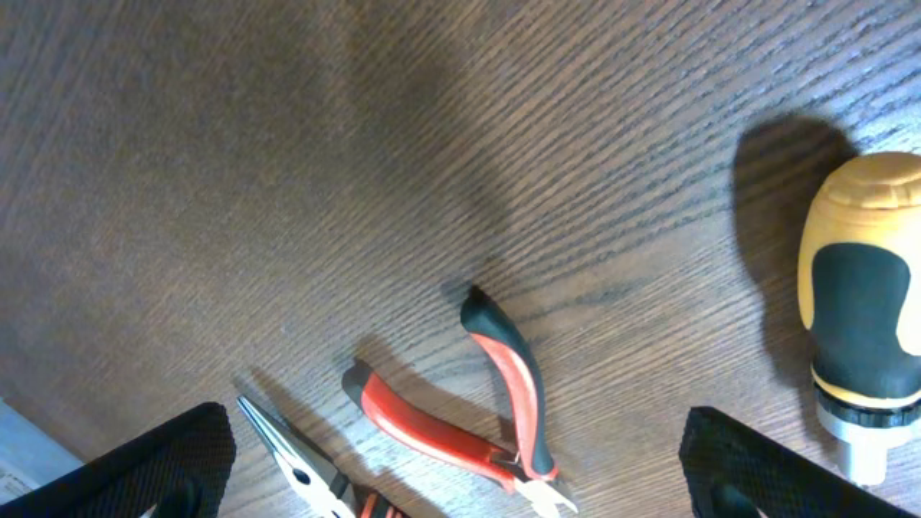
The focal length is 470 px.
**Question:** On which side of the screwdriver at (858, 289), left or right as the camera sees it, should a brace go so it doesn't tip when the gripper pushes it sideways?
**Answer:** Right

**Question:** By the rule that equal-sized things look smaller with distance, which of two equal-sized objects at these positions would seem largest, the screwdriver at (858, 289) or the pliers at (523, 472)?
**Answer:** The screwdriver

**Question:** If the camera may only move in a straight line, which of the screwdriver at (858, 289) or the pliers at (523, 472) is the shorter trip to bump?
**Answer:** The screwdriver

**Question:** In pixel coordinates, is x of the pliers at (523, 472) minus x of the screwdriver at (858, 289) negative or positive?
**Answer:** Negative

